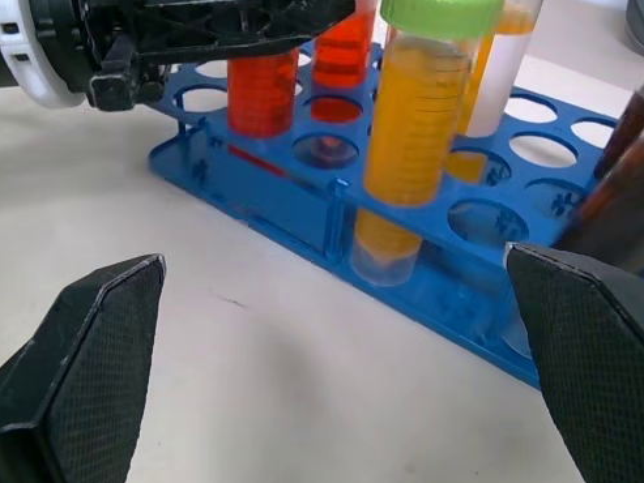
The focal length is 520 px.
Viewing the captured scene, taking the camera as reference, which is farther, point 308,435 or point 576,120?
point 576,120

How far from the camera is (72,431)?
0.060m

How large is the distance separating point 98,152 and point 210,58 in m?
0.131

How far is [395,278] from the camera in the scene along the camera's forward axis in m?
0.215

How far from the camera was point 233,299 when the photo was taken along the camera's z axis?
0.207 meters

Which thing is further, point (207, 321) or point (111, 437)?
point (207, 321)

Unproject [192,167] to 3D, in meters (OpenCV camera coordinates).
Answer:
(-0.066, -0.038, 0.260)

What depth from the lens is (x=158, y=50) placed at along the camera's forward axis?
0.554 feet

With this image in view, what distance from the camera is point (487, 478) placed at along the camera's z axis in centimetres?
16.0

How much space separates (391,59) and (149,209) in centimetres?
13.8

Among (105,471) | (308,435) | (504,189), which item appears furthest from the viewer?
(504,189)

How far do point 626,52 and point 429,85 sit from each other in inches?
14.16

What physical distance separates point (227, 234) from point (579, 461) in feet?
0.593

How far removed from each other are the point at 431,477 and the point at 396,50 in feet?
0.432

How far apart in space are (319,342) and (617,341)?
133 mm

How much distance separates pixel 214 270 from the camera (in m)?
0.218

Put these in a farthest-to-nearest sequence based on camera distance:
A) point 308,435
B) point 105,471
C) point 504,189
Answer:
point 504,189 > point 308,435 > point 105,471

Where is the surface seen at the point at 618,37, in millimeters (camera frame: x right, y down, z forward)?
(257, -178, 464)

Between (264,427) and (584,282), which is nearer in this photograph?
(584,282)

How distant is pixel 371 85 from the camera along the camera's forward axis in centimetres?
26.5

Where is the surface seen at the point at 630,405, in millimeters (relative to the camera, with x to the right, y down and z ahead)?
(40, 21, 69)

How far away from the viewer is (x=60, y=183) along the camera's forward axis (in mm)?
251

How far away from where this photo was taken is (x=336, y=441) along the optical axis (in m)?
0.165
